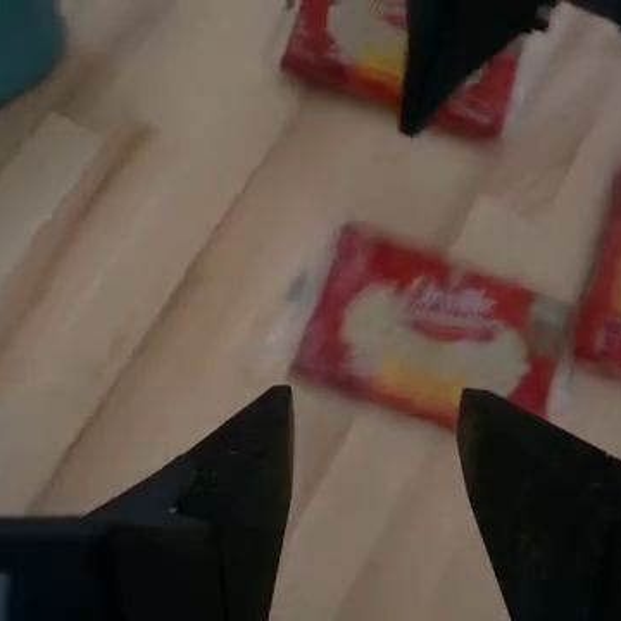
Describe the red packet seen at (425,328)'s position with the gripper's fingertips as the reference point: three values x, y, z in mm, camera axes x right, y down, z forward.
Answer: 51, -11, 260
